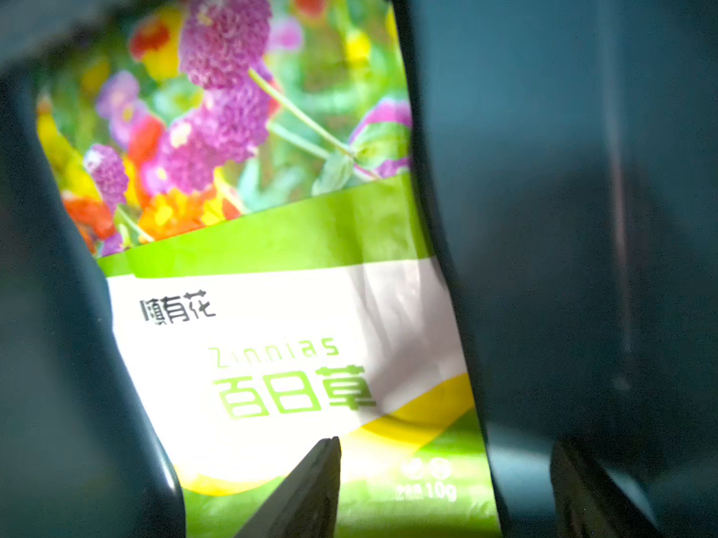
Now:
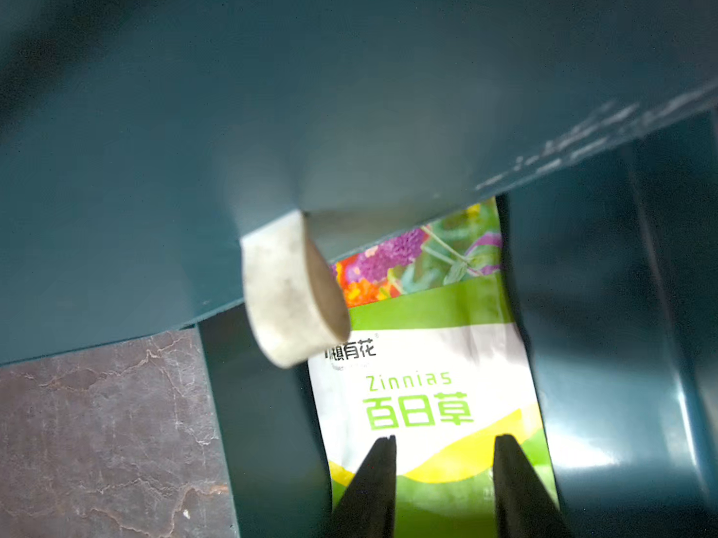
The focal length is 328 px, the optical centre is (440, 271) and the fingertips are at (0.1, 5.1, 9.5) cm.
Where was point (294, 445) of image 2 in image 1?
[65, 438]
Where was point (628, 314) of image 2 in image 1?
[581, 235]
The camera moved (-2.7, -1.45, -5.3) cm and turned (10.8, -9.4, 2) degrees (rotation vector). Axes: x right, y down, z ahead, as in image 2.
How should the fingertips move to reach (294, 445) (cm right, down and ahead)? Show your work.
Same point in image 1: (65, 438)
Lens distortion: small
With the camera's turn undone = (65, 438) rotated by (-10.8, 9.4, -2) degrees = (144, 501)
Parallax in x = 144 − 294 = -150 px
Pixels from centre = 144 − 440 = -296 px
Depth = (focal length × move right − pixels from centre × move ahead) ÷ parallax = (328 × (-2.7) − (-296) × (-5.3)) ÷ (-150) = (-885.6 − 1568.8) ÷ (-150) = -2454.4 ÷ (-150) = 16.4 cm
Right of the camera ≈ -7.3 cm
Down from the camera ≈ 8.2 cm
From the fingertips = (right, down, depth) − fingertips = (-7.3, 8.2, 16.4) − (0.1, 5.1, 9.5) = (-7.4, 3.1, 6.9) cm
If I closed now, would that point be between the fingertips? no
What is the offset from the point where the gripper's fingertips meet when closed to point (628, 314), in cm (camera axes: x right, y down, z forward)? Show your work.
Same point in image 1: (581, 235)
Lens distortion: small, but non-square pixels can throw off triangulation
Estimated depth ≈ 13.9 cm
Right of the camera = (x − centre x) × depth ÷ focal length = (628 − 440) × 13.9 ÷ 328 = 8.0 cm
Down from the camera = (y − centre y) × depth ÷ focal length = (314 − 271) × 13.9 ÷ 328 = 1.8 cm
From the fingertips = (right, down, depth) − fingertips = (8.0, 1.8, 13.9) − (0.1, 5.1, 9.5) = (7.9, -3.3, 4.4) cm
If I closed now, would that point be between the fingertips? no
